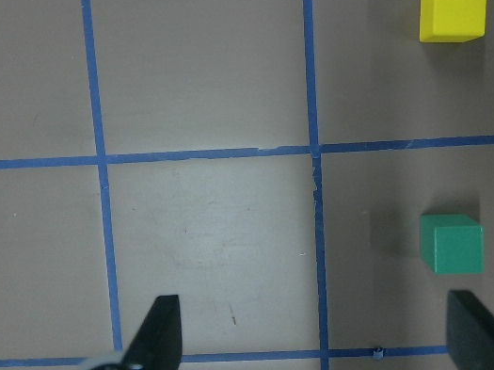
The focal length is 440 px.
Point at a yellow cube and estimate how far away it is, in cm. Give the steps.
Position in the image: (454, 12)
Opposite edges: (420, 12), (486, 12)
Size in pixels = 486 − 420 = 66 px
Physical size ≈ 6.3 cm
Distance = focal length × physical size ÷ size in pixels = 440 × 6.3 ÷ 66 = 42.0 cm
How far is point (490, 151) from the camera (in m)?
0.477
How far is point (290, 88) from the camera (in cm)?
47.6
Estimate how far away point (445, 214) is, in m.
0.485
